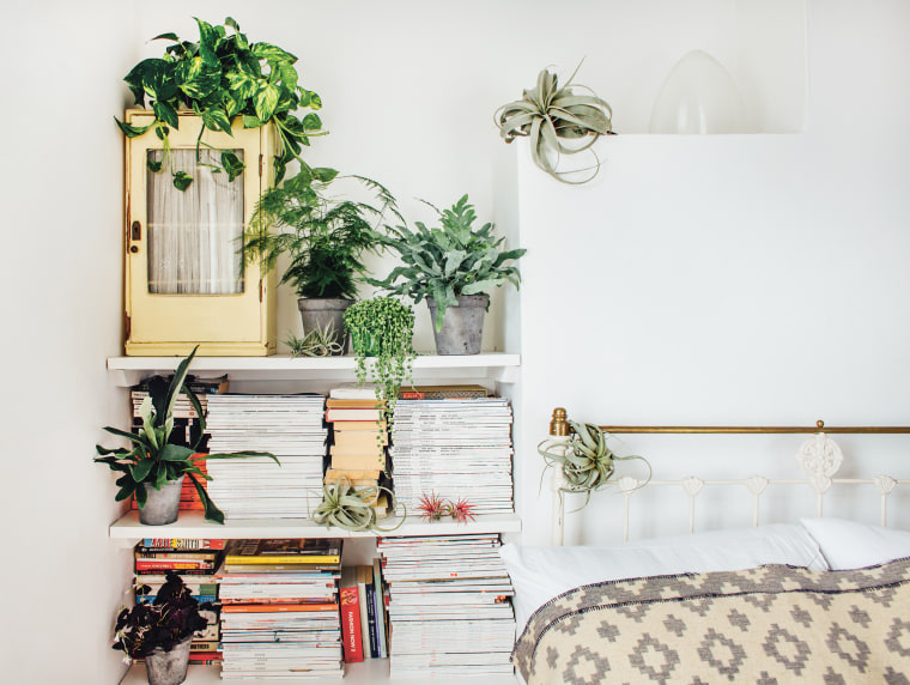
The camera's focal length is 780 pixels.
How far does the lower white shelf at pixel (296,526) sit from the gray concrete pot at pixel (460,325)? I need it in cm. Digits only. 63
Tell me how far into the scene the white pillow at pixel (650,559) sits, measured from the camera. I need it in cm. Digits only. 167
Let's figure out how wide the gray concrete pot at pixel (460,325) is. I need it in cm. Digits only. 15
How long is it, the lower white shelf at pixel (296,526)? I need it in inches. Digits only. 39
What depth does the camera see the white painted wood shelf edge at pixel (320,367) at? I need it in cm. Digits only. 189
